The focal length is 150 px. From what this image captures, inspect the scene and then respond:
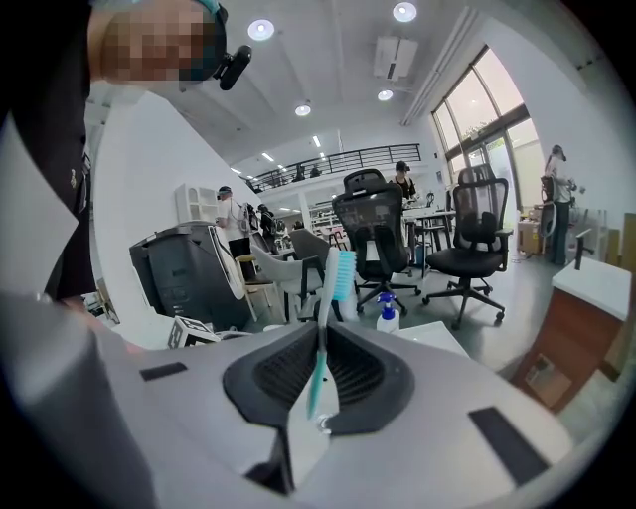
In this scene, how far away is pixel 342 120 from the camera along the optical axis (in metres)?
4.890

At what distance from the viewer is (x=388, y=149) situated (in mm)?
4929

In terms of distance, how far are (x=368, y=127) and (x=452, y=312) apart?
6.803 m

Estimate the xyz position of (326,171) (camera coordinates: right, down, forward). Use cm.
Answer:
(19.9, -337.1, 590.9)

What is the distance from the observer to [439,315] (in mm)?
949

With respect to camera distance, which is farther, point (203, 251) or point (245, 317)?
point (245, 317)

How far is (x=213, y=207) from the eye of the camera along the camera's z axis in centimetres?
237.9

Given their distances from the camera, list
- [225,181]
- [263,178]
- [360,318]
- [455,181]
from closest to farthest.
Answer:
1. [360,318]
2. [225,181]
3. [455,181]
4. [263,178]

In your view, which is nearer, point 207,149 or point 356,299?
point 356,299

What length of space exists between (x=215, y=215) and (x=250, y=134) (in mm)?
4602

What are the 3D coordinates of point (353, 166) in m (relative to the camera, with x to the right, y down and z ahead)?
(1.273, -3.424, 5.538)

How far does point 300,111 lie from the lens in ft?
13.510

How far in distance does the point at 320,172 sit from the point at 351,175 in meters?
5.566

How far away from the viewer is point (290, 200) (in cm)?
624.8

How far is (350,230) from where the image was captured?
119.4 cm

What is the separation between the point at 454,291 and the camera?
3.233ft

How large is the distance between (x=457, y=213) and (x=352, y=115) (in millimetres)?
6199

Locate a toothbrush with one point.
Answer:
(334, 284)
